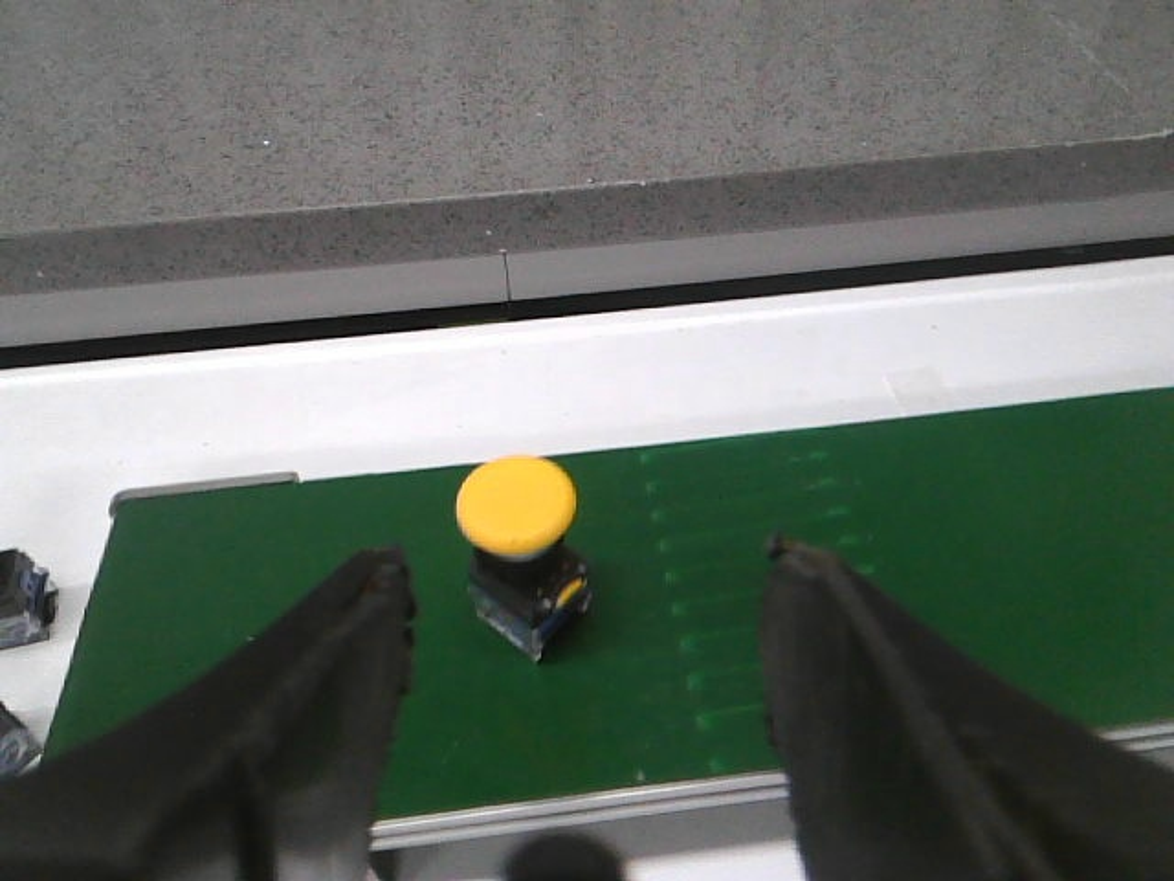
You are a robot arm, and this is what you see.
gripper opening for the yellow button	0.04 meters
